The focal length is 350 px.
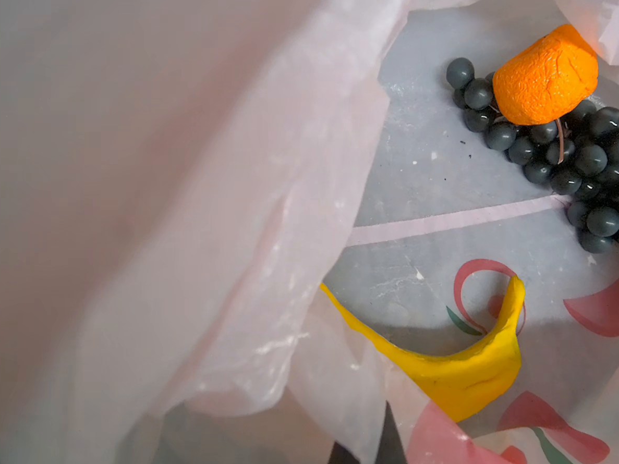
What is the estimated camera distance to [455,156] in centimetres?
22.1

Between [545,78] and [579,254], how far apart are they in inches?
4.30

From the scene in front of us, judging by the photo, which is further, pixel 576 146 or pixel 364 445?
pixel 576 146

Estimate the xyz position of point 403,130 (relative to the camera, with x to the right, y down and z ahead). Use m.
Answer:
(0.063, -0.062, 0.222)

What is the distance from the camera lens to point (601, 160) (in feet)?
0.596

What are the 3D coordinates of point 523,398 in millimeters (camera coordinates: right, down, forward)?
(114, 82, 169)

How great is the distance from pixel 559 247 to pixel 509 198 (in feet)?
0.144

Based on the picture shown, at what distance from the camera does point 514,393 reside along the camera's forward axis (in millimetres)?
169

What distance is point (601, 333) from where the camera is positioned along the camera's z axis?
0.606ft

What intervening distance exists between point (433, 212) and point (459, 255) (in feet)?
0.093

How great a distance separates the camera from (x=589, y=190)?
195 mm

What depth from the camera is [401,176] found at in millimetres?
209

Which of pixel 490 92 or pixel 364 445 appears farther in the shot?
pixel 490 92

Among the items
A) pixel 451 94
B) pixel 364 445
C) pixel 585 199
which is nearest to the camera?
pixel 364 445

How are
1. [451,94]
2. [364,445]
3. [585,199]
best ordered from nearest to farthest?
[364,445] < [585,199] < [451,94]

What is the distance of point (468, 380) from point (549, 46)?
169mm

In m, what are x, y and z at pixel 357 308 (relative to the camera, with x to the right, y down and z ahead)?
(0.026, 0.037, 0.177)

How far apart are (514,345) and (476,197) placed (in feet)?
0.293

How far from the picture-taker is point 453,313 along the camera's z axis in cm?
18.3

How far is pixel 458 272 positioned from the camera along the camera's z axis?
0.630 ft

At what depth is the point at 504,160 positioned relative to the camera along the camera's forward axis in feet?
0.743

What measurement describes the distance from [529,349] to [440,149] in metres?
0.126
